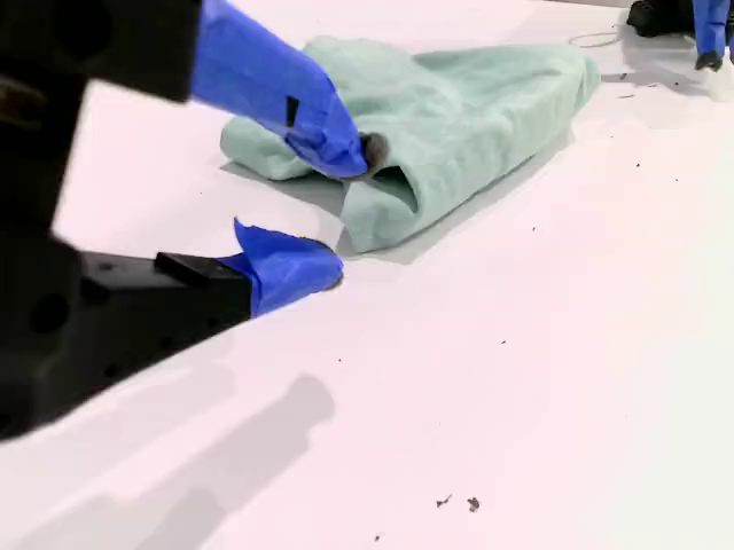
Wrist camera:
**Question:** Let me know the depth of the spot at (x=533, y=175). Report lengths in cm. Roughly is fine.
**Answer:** Approximately 22 cm.

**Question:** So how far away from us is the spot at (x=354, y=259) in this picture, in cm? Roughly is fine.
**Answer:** Approximately 18 cm.

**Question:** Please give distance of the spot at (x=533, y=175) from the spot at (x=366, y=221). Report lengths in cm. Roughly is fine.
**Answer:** Approximately 10 cm.

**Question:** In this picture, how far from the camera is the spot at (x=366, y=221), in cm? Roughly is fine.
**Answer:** Approximately 17 cm.

